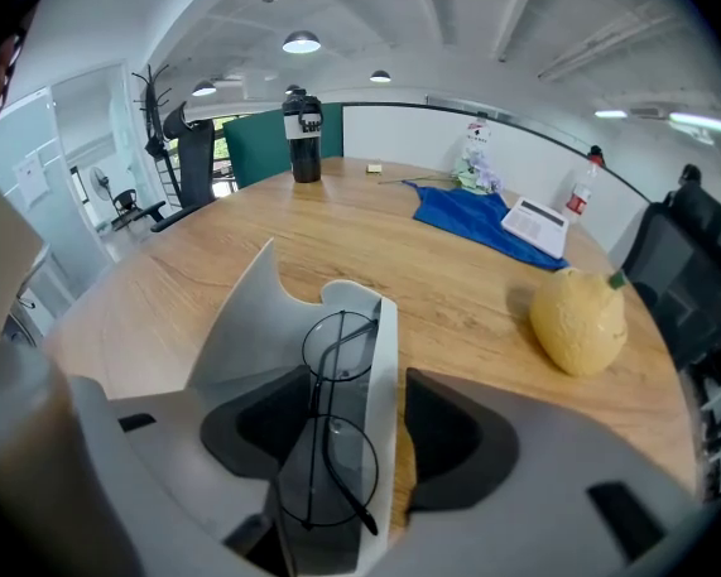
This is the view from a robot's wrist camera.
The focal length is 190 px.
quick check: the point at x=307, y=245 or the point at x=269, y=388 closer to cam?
The point at x=269, y=388
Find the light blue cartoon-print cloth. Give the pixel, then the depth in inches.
Not in view
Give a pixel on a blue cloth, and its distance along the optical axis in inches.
x=482, y=217, 11.0 inches
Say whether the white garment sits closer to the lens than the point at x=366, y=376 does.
Not visible
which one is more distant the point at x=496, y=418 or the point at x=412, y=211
The point at x=412, y=211
